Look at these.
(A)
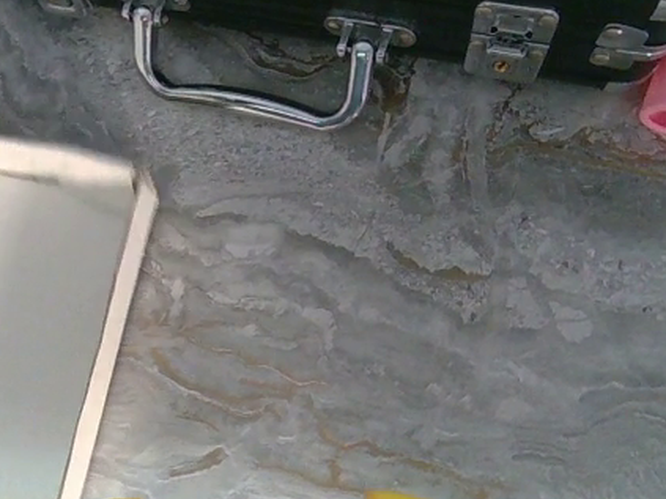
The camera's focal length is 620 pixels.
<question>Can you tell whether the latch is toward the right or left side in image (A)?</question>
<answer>right</answer>
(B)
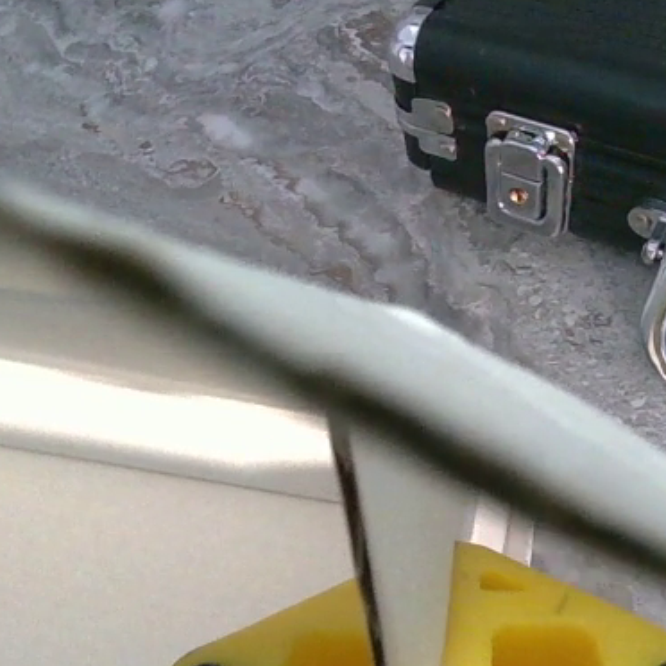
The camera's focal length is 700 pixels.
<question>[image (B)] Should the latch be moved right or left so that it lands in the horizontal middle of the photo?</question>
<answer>left</answer>
